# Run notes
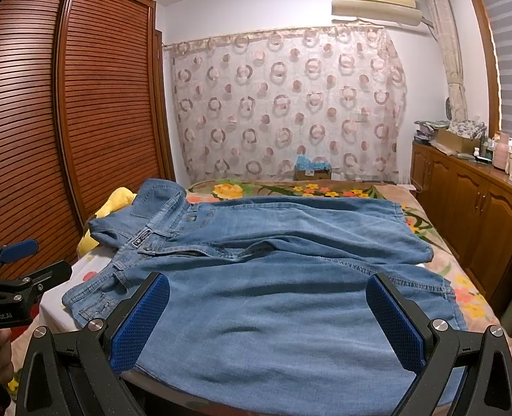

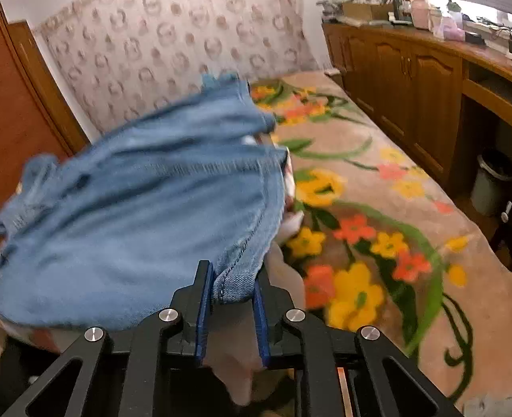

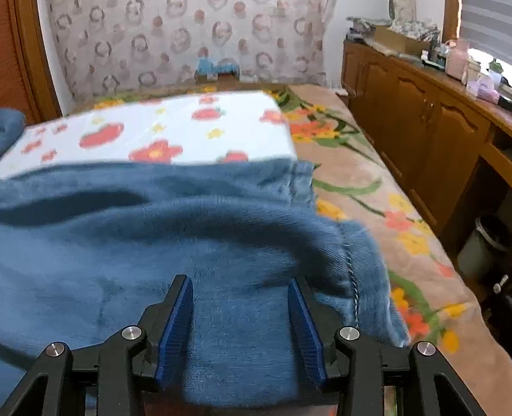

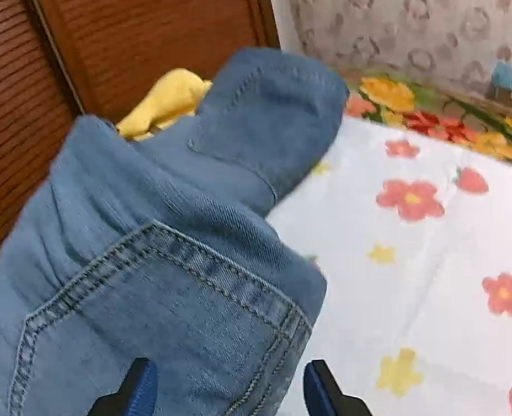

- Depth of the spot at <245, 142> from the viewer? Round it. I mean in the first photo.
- approx. 7 feet
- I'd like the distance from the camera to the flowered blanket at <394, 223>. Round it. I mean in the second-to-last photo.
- approx. 2 feet
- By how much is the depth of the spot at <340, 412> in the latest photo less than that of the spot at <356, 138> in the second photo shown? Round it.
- 2 feet
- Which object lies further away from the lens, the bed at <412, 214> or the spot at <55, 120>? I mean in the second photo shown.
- the spot at <55, 120>
